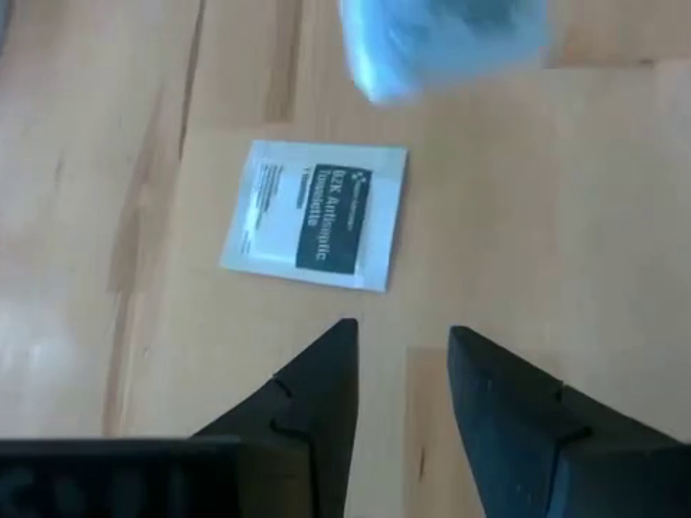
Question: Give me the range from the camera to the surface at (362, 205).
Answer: 15.5 cm

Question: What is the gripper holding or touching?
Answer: Nothing

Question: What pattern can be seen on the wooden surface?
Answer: It has light wood grain with some darker brown streaks and visible seams between the boards.

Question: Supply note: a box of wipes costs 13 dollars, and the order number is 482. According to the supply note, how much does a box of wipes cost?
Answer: A box of wipes costs 13 dollars.

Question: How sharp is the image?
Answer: The image is somewhat soft and blurry, though some larger print can still be read.

